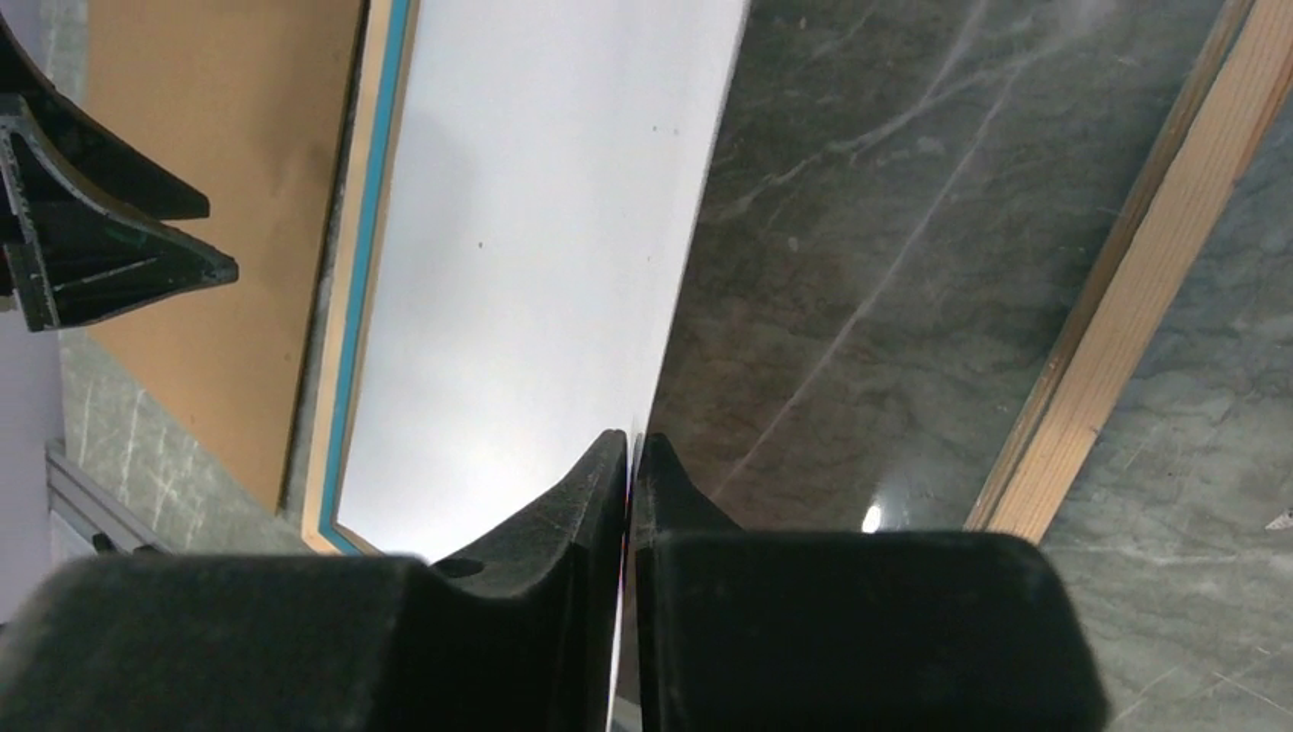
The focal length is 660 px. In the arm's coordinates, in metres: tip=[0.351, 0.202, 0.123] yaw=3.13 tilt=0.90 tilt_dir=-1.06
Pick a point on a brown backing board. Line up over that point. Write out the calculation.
Brown backing board: at (1251, 87)
Spot straight below the gripper: (808, 382)
Offset right in the image ≈ 0.118 m
Offset up in the image ≈ 0.086 m
Image right, in the arm's axes = (cos(yaw), sin(yaw)) = (cos(3.13), sin(3.13)) = (-1.000, 0.012)
Image up, in the arm's axes = (-sin(yaw), cos(yaw)) = (-0.012, -1.000)
Move = offset right × image right + offset up × image up = 0.118 × (-1.000, 0.012) + 0.086 × (-0.012, -1.000) = (-0.119, -0.085) m
New position = tip + move = (0.351, 0.202) + (-0.119, -0.085) = (0.232, 0.117) m
Distance to move = √((-0.119)² + (-0.085)²) = 0.146 m
Already lined up (within 0.02 m)? 0.146 ≥ 0.02, so no
